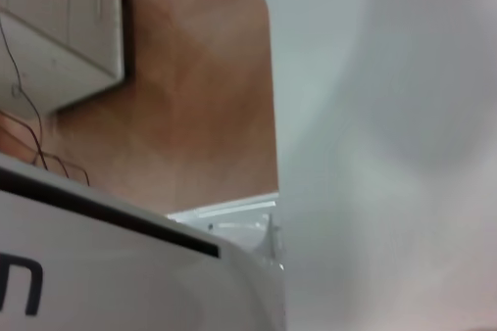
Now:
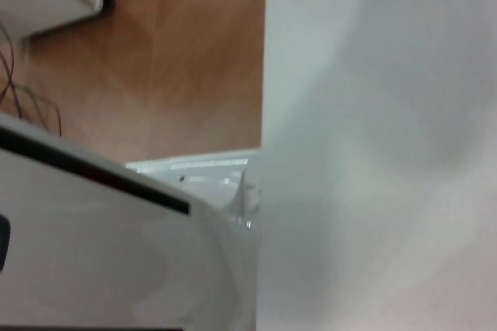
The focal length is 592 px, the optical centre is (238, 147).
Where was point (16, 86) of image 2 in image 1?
[45, 155]
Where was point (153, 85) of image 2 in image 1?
[177, 144]
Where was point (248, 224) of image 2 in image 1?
[280, 266]
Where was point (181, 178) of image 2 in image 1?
[210, 226]
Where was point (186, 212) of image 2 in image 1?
[217, 255]
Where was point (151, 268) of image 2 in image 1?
[185, 314]
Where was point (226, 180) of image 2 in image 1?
[255, 225]
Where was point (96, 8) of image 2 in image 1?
[118, 78]
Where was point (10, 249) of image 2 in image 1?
[44, 294]
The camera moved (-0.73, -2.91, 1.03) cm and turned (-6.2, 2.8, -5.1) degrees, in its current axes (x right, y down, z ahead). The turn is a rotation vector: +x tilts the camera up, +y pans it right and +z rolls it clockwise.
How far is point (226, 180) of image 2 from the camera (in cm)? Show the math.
Match in image 1: (255, 225)
Lens distortion: small
Corrected for the turn = (255, 225) rotated by (6.2, -2.8, 5.1) degrees = (222, 160)
Shift in y = 160 - 180 = -20 px
Pixels from centre = 160 - 147 = 13 px
Depth = (focal length * move down - pixels from centre * move ahead) / shift = (592 * (-2.91) - 13 * 1.03) / (-20) = (-1722.72 - 13.39) / (-20) = -1736.11 / (-20) = 86.8 cm
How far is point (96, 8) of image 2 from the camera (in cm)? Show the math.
Match in image 1: (118, 78)
Lens distortion: small
Corrected for the turn = (118, 78) rotated by (6.2, -2.8, 5.1) degrees = (95, -1)
Shift in y = -1 - 8 = -9 px, too small to triangulate
Estimated depth ≈ 139.2 cm
